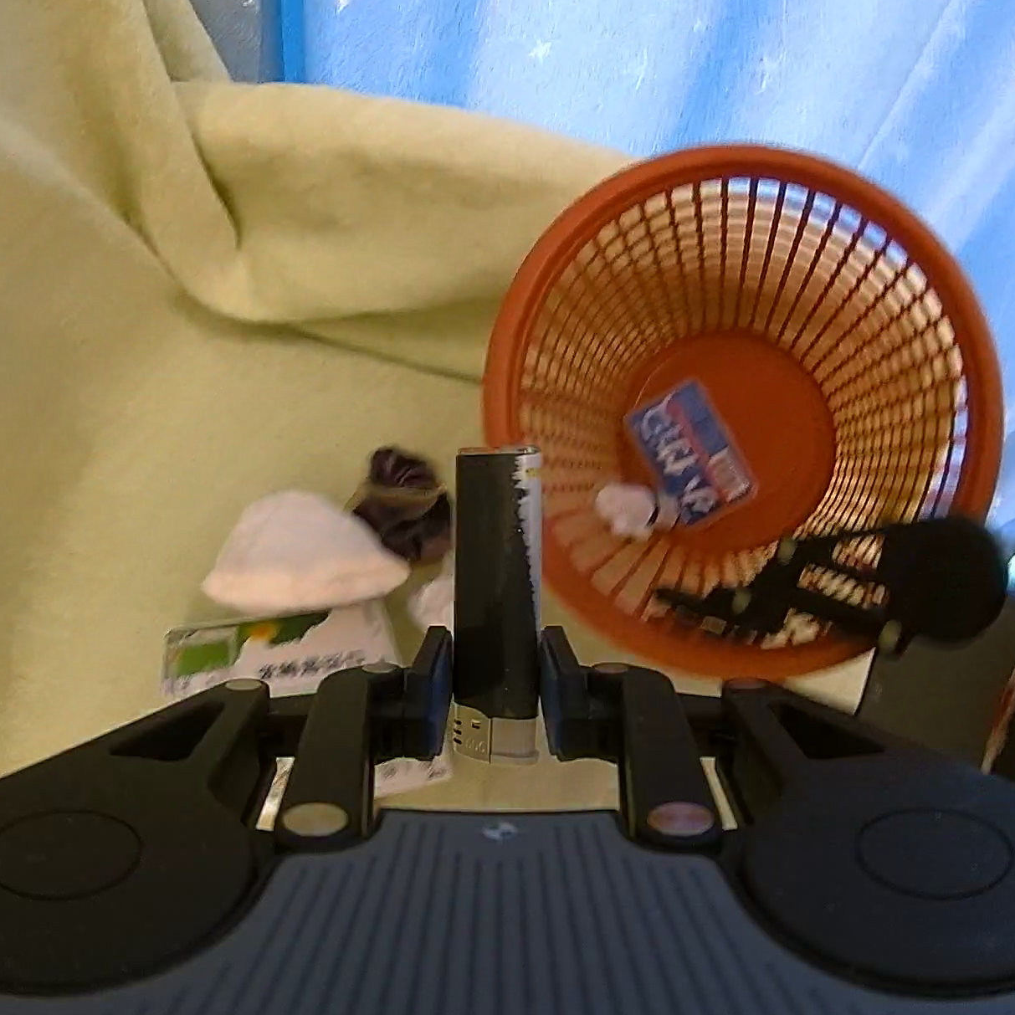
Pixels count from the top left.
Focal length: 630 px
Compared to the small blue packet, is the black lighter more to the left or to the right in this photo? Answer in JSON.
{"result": "left"}
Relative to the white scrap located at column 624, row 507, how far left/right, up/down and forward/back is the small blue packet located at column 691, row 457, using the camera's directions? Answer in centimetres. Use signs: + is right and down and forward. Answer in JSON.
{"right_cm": 5.5, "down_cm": -2.9, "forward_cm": 5.9}
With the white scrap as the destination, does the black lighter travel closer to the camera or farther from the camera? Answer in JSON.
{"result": "farther"}
